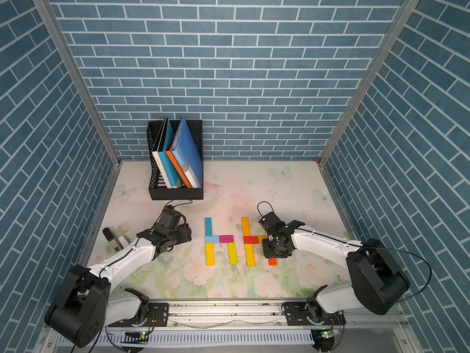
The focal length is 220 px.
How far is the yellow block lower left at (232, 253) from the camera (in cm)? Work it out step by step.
Edges: (231, 241), (233, 265)
Actual size ~ 9.4 cm
Size in the image = sqrt((233 - 231)**2 + (265 - 241)**2) = 24 px
Distance from the camera = focal length * actual size / size in the image = 220 * 9.4 / 24 = 86.2 cm
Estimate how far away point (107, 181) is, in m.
1.196
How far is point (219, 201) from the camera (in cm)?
106.6
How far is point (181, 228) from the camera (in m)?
0.799
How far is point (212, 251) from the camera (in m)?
0.898
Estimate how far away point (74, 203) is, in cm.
89.8
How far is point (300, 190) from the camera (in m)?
1.121
